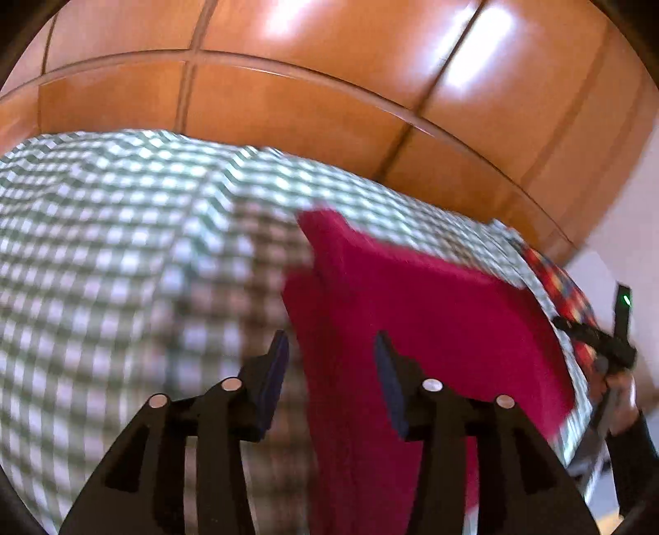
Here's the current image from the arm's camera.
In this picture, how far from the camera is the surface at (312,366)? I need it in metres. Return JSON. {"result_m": 0.161}
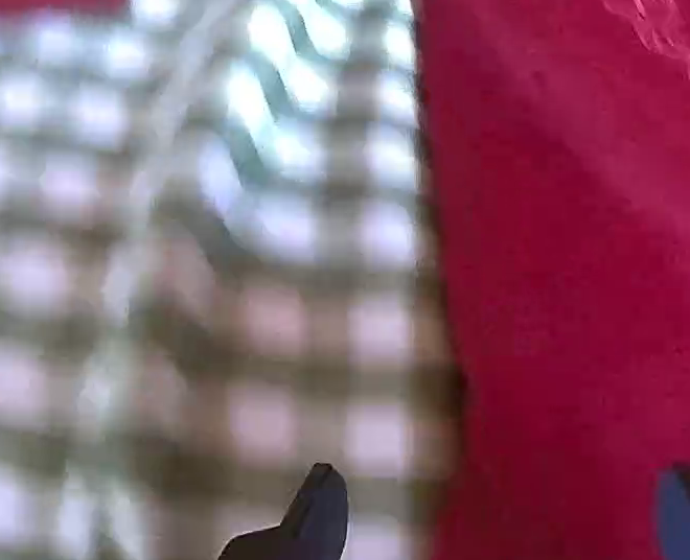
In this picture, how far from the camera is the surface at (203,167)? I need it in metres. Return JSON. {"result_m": 0.155}
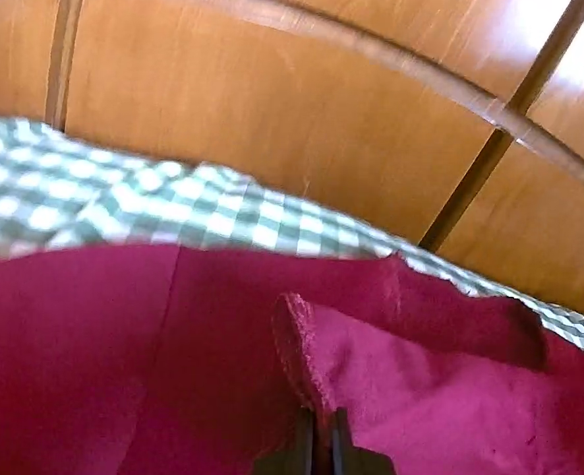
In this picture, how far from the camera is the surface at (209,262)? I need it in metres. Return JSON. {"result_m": 0.205}
